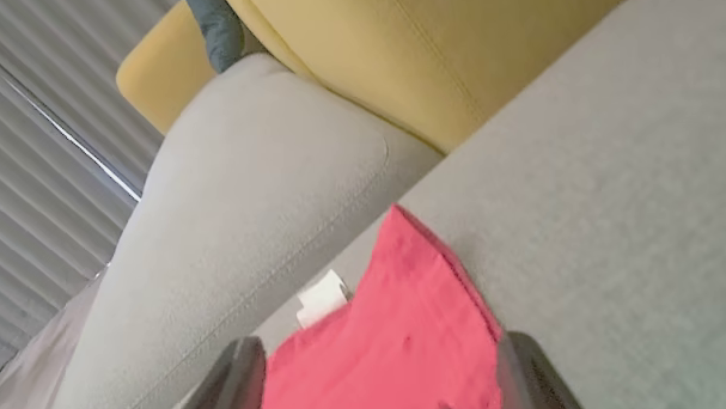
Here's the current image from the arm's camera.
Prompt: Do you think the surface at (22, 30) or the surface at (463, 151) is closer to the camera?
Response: the surface at (463, 151)

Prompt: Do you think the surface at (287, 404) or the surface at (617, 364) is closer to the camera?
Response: the surface at (617, 364)

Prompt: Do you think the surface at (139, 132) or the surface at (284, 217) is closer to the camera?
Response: the surface at (284, 217)

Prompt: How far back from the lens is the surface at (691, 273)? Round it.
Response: 16 cm

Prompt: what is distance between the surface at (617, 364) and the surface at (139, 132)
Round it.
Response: 378 cm

